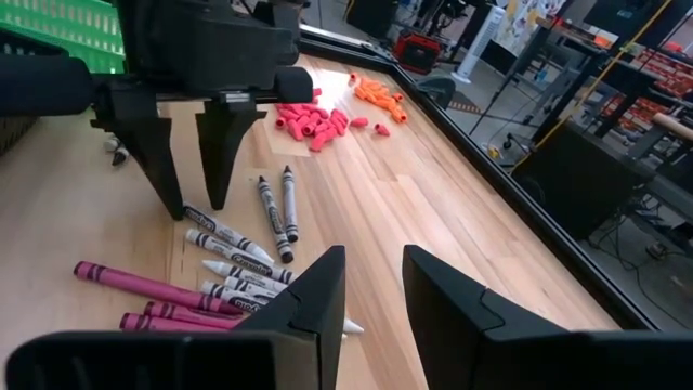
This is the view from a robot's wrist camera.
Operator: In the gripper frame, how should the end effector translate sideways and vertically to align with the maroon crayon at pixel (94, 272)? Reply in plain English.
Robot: Move the gripper 146 millimetres to the left and 49 millimetres down.
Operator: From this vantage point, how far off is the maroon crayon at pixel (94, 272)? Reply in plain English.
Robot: Maybe 188 millimetres.
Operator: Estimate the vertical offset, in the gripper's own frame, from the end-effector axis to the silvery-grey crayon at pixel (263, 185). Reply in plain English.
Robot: The gripper should go 39 millimetres down.
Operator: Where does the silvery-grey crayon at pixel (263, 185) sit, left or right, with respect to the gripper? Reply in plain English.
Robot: That's left.
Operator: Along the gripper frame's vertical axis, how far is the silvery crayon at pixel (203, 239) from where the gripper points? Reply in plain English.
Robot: It's 53 millimetres down in the gripper's frame.
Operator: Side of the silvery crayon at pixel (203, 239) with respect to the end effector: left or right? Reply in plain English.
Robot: Left.
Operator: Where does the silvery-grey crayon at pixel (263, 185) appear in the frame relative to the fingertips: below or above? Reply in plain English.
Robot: The silvery-grey crayon at pixel (263, 185) appears above the fingertips in the frame.
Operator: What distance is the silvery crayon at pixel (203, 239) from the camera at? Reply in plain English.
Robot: Looks like 233 millimetres.
